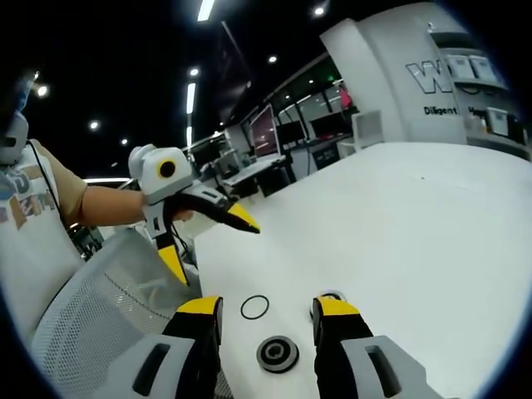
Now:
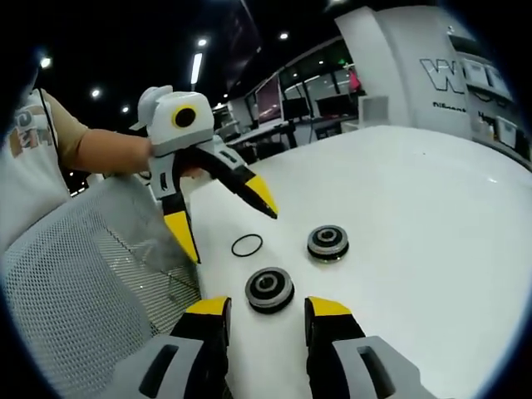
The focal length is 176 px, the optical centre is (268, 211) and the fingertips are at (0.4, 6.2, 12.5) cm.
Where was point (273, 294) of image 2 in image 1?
[282, 360]
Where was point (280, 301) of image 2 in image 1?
[288, 365]
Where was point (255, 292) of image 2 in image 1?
[265, 358]
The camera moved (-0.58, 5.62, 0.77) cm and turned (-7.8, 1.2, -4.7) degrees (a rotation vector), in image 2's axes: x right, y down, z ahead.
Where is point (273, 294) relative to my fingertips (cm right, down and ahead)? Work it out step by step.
Match in image 1: (282, 360)
Lens distortion: too large to triangulate
Estimated depth ≈ 13.1 cm
Right of the camera ≈ 0.5 cm
Down from the camera ≈ 6.8 cm
From the fingertips = (right, down, depth) - fingertips = (0.5, 6.8, 13.1) - (0.4, 6.2, 12.5) = (0.1, 0.6, 0.6) cm
Would closing now pinch that exact spot? maybe
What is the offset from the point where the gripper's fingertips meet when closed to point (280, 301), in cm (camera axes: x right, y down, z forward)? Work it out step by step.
Match in image 1: (288, 365)
Lens distortion: too large to triangulate
Estimated depth ≈ 12.7 cm
Right of the camera ≈ 1.0 cm
Down from the camera ≈ 7.2 cm
From the fingertips = (right, down, depth) - fingertips = (1.0, 7.2, 12.7) - (0.4, 6.2, 12.5) = (0.6, 1.0, 0.2) cm
Would closing now pinch that exact spot? maybe
